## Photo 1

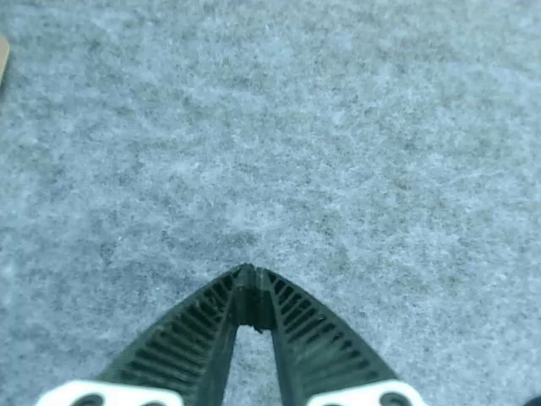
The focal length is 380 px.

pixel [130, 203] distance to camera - 5.6 inches.
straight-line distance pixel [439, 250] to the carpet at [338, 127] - 2.4 inches.
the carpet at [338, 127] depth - 6.0 inches.
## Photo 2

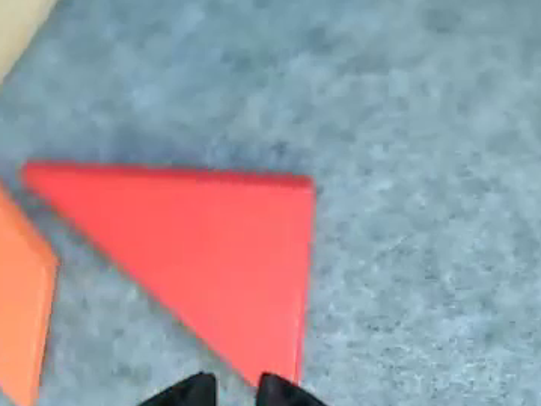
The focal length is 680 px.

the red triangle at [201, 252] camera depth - 6.6 inches.
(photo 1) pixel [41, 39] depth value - 6.2 inches.
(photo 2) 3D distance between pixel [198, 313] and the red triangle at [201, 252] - 0.7 inches.
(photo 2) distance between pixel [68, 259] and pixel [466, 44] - 4.3 inches.
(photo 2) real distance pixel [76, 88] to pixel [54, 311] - 2.4 inches.
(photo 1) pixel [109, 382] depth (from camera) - 3.0 inches.
